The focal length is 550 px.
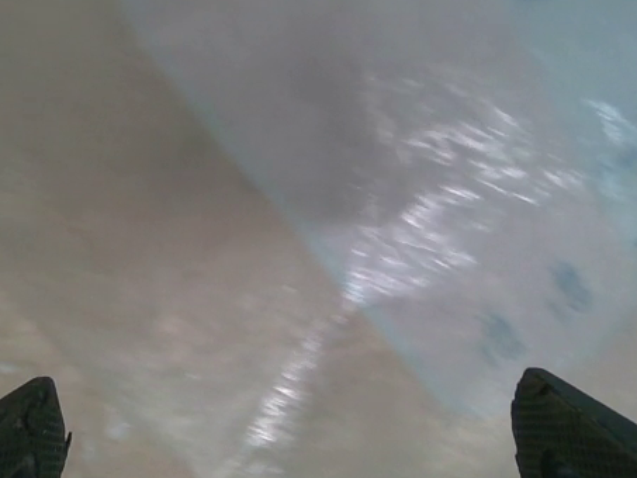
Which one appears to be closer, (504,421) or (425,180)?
(425,180)

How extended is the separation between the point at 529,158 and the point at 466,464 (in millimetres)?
89

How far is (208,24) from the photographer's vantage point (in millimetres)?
110

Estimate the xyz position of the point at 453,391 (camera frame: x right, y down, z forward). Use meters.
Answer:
(0.036, 0.041, 0.153)

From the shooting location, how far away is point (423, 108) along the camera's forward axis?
12.5 cm

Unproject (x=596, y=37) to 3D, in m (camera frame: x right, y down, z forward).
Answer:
(0.064, -0.046, 0.127)

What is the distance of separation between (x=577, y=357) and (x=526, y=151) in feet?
0.20

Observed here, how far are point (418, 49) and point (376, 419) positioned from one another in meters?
0.10

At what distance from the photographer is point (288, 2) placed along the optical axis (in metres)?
0.11

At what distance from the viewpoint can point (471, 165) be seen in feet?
0.43

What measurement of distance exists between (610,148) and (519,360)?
0.06 metres

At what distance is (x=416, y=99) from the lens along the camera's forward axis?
0.12 metres

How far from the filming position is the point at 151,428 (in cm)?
14.0

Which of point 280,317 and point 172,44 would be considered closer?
point 172,44

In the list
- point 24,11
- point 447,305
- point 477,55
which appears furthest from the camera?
point 447,305

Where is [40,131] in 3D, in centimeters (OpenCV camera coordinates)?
(-5.9, -2.3, 11.1)

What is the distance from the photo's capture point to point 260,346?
0.14 m

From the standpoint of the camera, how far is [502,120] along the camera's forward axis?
5.11 inches

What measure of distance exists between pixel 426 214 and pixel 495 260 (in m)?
0.02

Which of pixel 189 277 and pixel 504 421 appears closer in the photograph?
pixel 189 277

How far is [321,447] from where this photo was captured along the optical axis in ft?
0.50

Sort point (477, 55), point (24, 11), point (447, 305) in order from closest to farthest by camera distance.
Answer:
1. point (24, 11)
2. point (477, 55)
3. point (447, 305)

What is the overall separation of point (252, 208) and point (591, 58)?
8.6 cm
